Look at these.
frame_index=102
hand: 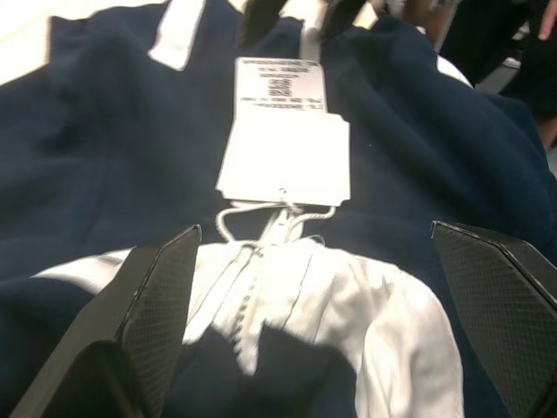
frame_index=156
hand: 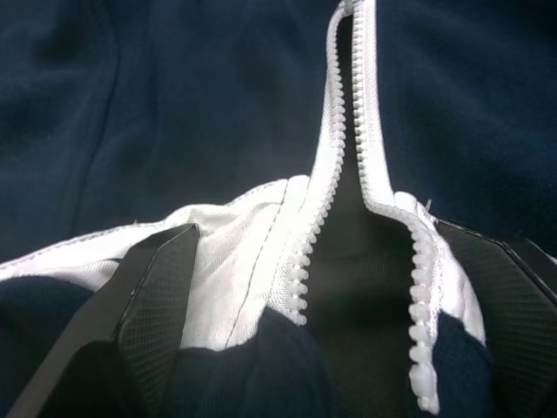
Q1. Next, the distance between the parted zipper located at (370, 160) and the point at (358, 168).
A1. 5 mm

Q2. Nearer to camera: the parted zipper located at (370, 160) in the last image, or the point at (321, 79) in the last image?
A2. the parted zipper located at (370, 160) in the last image

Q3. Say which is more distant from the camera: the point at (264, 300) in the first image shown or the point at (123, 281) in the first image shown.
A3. the point at (264, 300) in the first image shown

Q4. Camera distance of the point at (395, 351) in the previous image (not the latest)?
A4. 115 mm

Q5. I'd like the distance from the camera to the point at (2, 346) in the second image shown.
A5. 78 mm

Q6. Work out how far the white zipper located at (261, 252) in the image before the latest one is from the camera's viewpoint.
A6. 135 mm

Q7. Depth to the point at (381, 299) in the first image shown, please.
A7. 126 mm

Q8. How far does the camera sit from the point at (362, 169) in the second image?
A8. 108 mm

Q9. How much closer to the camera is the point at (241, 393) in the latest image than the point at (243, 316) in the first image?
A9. 51 mm

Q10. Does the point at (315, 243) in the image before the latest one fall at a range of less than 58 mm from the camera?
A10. no

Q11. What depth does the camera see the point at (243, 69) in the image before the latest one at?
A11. 203 mm

